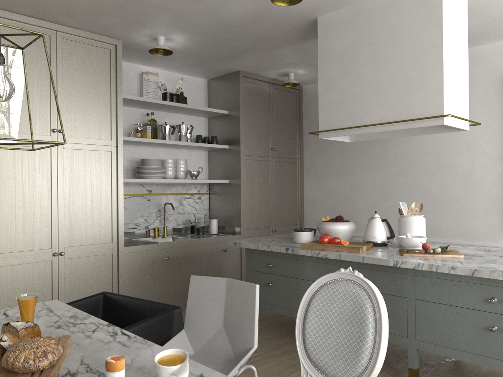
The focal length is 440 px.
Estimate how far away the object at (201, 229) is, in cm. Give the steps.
Edges: (189, 223), (217, 223)
True span ≈ 29.8 cm
Span in pixels = 217 - 189 = 28 px
Depth = focal length * true span / span in pixels = 440 * 29.8 / 28 = 468.3 cm
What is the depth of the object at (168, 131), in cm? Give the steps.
Edges: (166, 122), (166, 140)
True span ≈ 17.3 cm
Span in pixels = 140 - 122 = 18 px
Depth = focal length * true span / span in pixels = 440 * 17.3 / 18 = 422.9 cm
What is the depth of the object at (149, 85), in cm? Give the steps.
Edges: (150, 71), (150, 98)
True span ≈ 26.6 cm
Span in pixels = 98 - 71 = 27 px
Depth = focal length * true span / span in pixels = 440 * 26.6 / 27 = 433.5 cm
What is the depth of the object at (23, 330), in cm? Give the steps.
Edges: (1, 331), (41, 331)
True span ≈ 13.0 cm
Span in pixels = 41 - 1 = 40 px
Depth = focal length * true span / span in pixels = 440 * 13.0 / 40 = 143.0 cm
